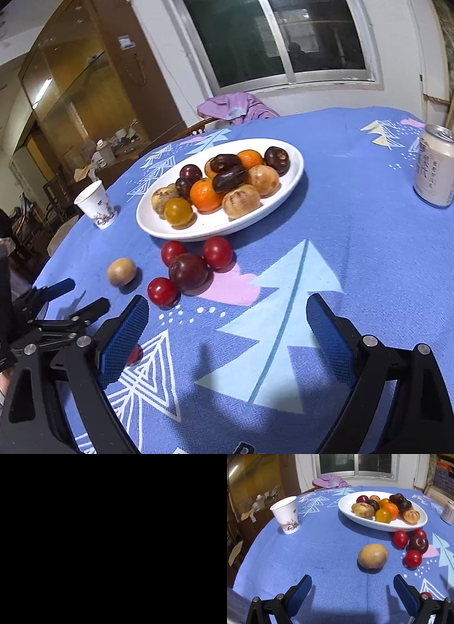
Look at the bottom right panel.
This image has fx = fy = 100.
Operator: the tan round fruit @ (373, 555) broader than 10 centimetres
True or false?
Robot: False
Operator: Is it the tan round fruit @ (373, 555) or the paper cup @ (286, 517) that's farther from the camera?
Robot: paper cup
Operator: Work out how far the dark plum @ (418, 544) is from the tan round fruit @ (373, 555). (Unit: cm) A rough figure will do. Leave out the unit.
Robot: 9
